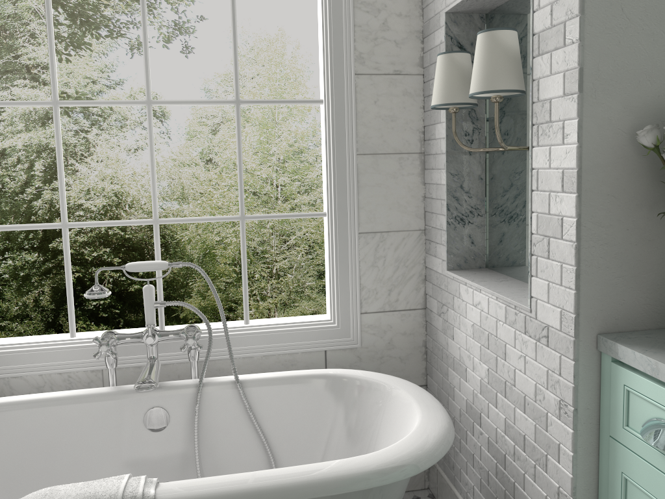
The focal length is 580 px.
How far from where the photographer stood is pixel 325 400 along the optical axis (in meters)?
2.41

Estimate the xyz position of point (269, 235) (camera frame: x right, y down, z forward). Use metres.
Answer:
(-0.85, 0.14, 7.74)

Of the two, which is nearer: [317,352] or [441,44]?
[441,44]

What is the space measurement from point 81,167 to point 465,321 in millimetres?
6234

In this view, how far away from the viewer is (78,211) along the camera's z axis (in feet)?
23.9

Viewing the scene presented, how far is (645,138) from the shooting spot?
1.48m

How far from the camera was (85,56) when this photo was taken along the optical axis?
23.3ft

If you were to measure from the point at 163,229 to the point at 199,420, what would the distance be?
5.45m

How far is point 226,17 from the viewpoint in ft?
24.2

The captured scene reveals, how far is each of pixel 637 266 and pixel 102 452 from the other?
80.1 inches

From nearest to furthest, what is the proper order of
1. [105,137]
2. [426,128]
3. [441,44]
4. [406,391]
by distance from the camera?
[406,391], [441,44], [426,128], [105,137]

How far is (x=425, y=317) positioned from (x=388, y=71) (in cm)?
118

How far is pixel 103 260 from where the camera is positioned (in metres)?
7.38

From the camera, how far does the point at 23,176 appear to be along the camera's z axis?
7.12m

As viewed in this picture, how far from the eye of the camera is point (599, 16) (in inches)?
59.9

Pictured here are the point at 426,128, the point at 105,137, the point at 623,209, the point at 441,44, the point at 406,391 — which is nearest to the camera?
the point at 623,209

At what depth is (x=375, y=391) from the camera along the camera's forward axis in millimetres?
2335

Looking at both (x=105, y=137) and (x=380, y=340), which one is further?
(x=105, y=137)

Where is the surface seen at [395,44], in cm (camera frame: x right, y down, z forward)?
(29, -83, 265)

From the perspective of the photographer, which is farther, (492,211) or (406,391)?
(492,211)

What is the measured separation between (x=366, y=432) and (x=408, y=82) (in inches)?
61.3

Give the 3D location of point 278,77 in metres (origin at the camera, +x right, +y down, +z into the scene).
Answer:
(-0.70, -1.94, 7.57)

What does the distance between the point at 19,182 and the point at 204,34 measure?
2.95m
